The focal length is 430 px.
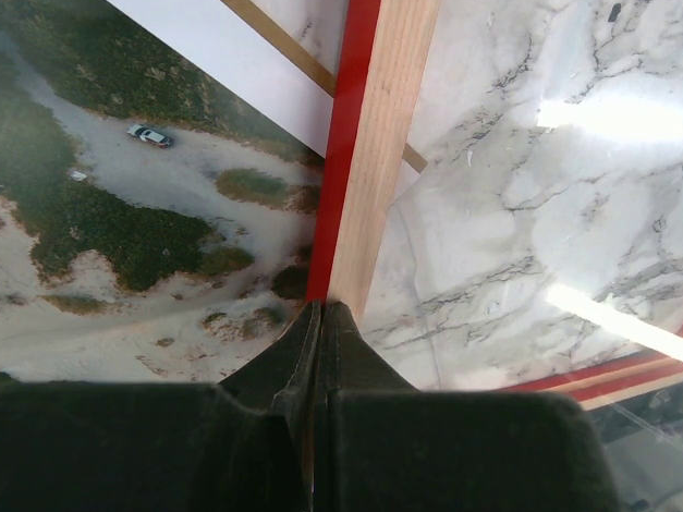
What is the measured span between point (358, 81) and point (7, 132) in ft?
0.283

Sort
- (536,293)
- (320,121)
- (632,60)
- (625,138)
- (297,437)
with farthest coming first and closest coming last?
(536,293) > (625,138) > (632,60) > (320,121) > (297,437)

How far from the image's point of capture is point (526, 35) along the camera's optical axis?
0.461ft

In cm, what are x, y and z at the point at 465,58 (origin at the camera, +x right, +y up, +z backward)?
(4.0, 6.4, -13.8)

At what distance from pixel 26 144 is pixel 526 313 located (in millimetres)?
232

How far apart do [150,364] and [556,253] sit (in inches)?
7.62

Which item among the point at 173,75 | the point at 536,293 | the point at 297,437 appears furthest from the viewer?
the point at 536,293

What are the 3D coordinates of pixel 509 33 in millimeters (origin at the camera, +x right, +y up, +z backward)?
(55, 73, -138)

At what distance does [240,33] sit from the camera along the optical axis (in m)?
0.107

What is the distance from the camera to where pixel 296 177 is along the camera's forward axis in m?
0.135

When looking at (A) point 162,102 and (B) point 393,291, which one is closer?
(A) point 162,102

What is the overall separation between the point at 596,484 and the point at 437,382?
227mm

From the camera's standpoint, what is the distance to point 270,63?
4.47 inches

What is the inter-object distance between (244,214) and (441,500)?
117 millimetres

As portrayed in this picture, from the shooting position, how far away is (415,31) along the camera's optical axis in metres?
0.106

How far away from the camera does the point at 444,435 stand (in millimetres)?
31

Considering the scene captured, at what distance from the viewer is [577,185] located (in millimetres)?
192

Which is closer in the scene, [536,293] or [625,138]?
[625,138]

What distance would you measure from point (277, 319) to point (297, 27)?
0.336ft

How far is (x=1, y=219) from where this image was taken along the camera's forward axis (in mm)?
112

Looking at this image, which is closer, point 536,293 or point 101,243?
point 101,243

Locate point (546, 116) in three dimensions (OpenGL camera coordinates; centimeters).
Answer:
(7.9, 5.4, -16.3)

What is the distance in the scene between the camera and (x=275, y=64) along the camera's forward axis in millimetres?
114
